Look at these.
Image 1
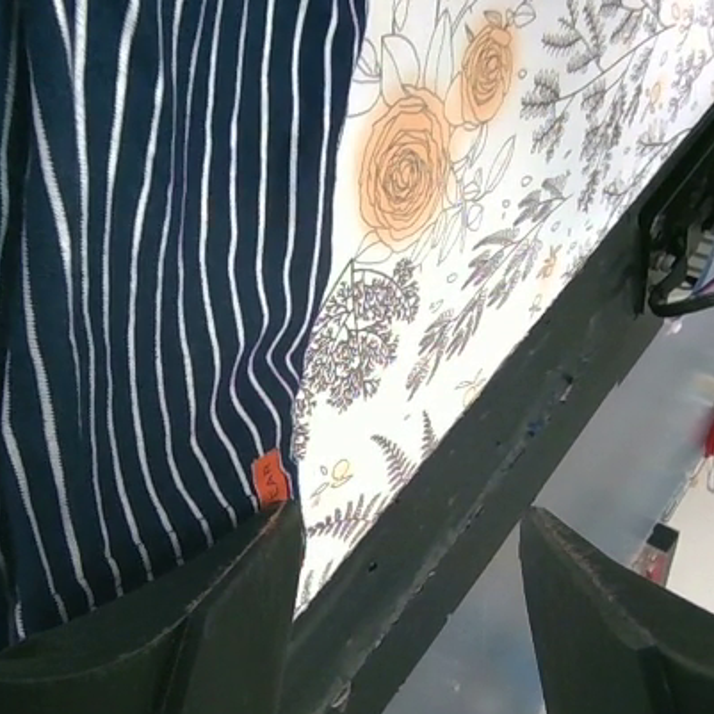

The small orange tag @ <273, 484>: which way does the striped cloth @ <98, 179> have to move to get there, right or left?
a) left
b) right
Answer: b
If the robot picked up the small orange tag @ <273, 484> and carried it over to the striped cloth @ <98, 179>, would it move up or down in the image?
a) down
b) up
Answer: b
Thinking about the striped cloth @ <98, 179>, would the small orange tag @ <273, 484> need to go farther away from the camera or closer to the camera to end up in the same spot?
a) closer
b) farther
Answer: a
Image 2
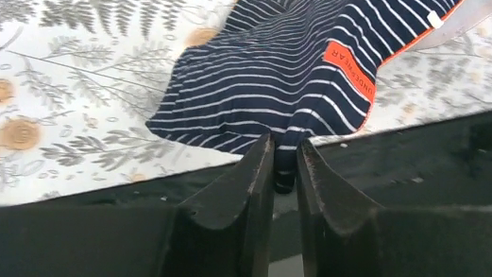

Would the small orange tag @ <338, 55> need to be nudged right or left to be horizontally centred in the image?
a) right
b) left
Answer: b
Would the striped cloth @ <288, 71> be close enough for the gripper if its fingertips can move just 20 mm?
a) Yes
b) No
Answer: b
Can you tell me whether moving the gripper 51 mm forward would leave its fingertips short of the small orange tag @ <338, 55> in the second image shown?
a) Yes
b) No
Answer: b
